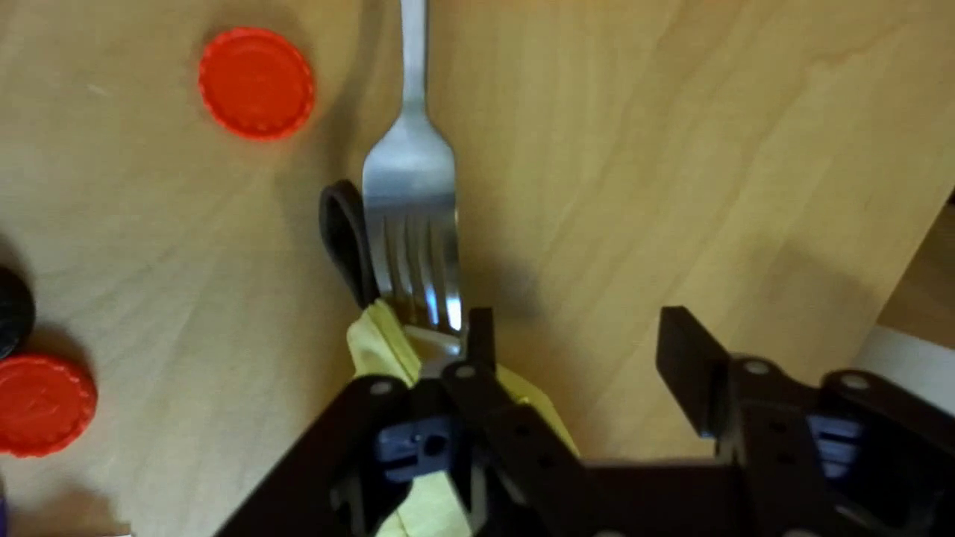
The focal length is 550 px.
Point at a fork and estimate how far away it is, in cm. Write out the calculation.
Location: (409, 161)
Opposite edges: (363, 171), (454, 166)
Size in the image = sqrt((454 - 363)**2 + (171 - 166)**2) = 91 px
Actual size ~ 2.6 cm
Distance = focal length * actual size / size in the image = 550 * 2.6 / 91 = 15.7 cm
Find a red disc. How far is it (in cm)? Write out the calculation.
Location: (257, 86)
Opposite edges: (256, 28), (256, 139)
Size in the image = 139 - 28 = 111 px
Actual size ~ 3.1 cm
Distance = focal length * actual size / size in the image = 550 * 3.1 / 111 = 15.4 cm
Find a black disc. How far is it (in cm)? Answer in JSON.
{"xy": [18, 308], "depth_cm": 15.8}
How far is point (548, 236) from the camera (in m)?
0.194
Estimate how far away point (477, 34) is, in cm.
17.7
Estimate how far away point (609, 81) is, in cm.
18.8
